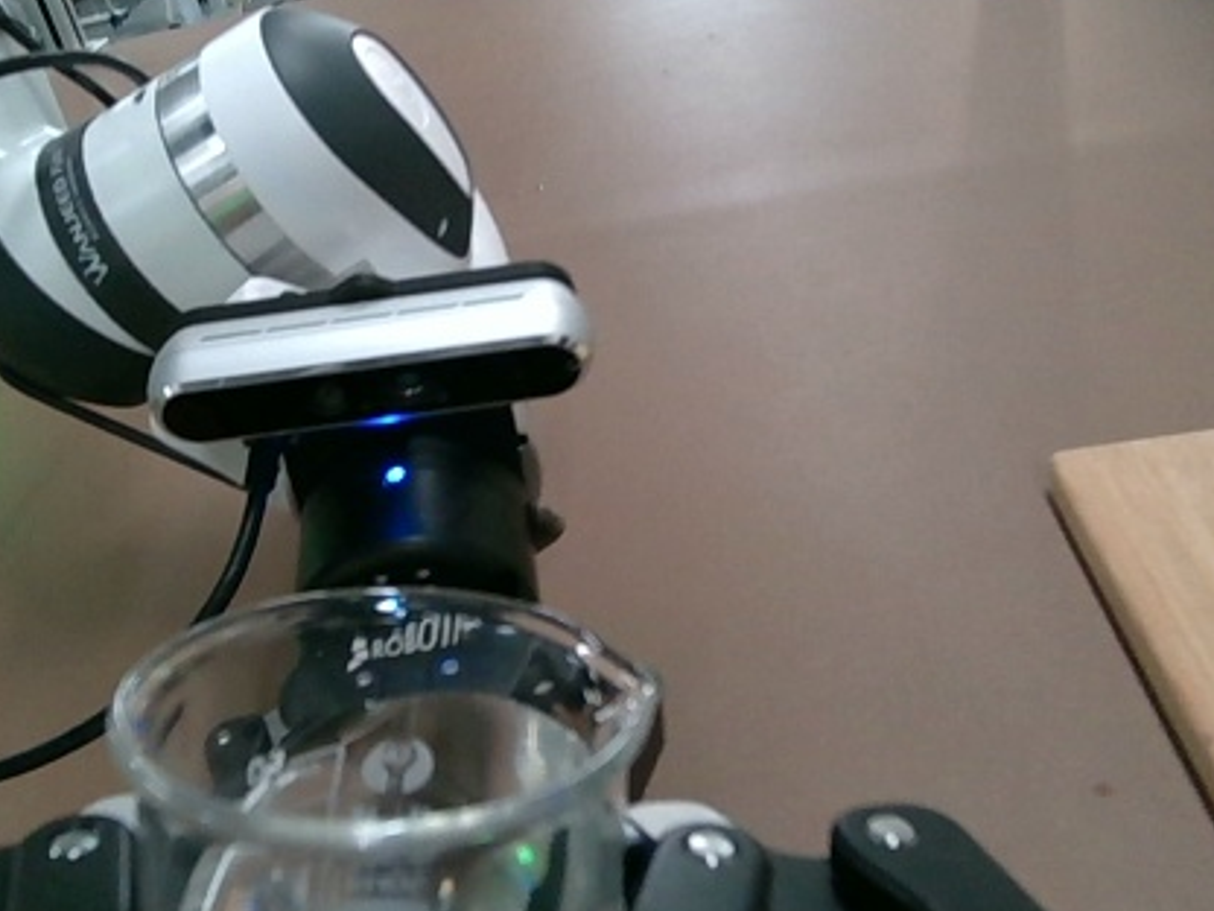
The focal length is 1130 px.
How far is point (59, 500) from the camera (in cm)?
56.3
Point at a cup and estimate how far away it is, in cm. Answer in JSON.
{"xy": [380, 775], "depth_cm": 13.5}
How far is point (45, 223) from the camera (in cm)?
33.1
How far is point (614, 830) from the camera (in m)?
0.118
